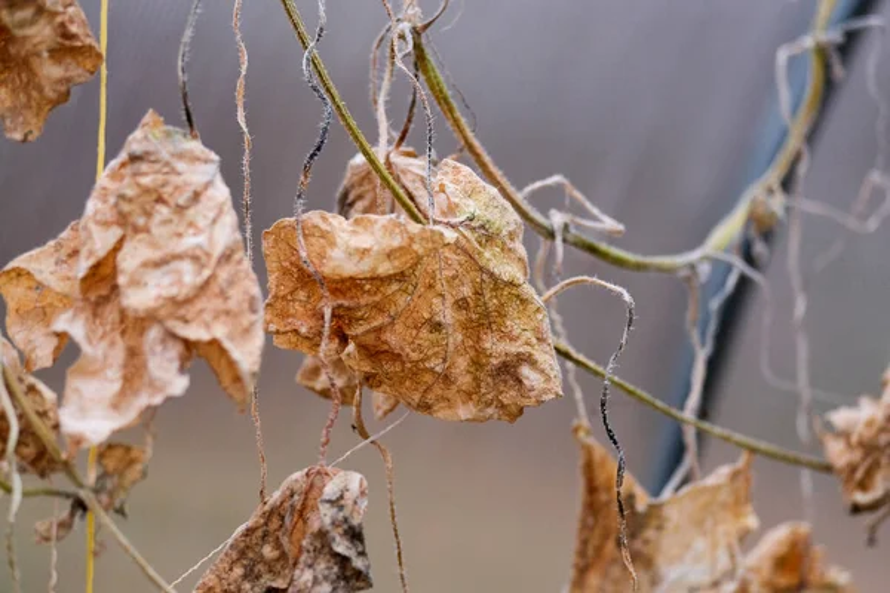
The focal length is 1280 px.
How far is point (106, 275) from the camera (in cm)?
25.6
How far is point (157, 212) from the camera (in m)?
0.252
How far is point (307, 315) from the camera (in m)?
0.285
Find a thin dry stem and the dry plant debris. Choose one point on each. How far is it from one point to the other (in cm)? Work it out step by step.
Thin dry stem: at (604, 403), depth: about 29.1 cm
Dry plant debris: at (420, 303), depth: about 28.6 cm
Difference in the image plane: about 4.8 cm
Depth difference = 29.1 - 28.6 = 0.5 cm
Distance = sqrt(difference in the image plane^2 + depth difference^2) = sqrt(4.8^2 + 0.5^2) = 4.8 cm
